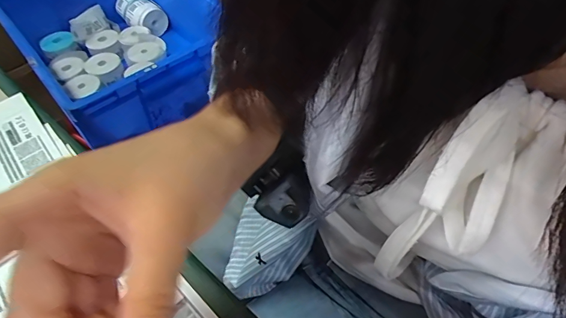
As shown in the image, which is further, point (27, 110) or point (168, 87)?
point (168, 87)

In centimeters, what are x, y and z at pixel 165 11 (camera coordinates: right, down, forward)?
(-25.3, -31.9, 83.7)

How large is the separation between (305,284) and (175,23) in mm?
693

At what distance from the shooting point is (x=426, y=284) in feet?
0.94

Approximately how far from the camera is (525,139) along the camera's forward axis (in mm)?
149

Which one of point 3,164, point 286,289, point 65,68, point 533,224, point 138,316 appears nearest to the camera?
point 138,316

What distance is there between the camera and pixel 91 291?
0.474ft

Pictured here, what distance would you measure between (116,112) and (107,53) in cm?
27.5

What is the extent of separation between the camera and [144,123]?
24.45 inches

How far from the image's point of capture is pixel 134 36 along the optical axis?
2.600 ft

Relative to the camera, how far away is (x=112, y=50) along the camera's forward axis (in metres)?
0.79

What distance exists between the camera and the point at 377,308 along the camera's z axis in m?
0.34

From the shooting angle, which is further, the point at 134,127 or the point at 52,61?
the point at 52,61

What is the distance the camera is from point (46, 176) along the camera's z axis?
126 millimetres

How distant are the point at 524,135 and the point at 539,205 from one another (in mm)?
30

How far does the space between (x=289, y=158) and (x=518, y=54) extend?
150mm

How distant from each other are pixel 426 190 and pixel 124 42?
77.7 cm

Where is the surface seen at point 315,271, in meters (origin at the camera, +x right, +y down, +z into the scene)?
(0.033, 0.112, 0.388)

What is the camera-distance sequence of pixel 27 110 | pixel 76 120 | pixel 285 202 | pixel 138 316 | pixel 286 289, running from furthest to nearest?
pixel 76 120
pixel 286 289
pixel 27 110
pixel 285 202
pixel 138 316

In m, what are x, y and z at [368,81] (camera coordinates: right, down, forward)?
(0.037, -0.033, 0.167)

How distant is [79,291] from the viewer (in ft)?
0.46

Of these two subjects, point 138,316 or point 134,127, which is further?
point 134,127

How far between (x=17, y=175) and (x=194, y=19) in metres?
0.74
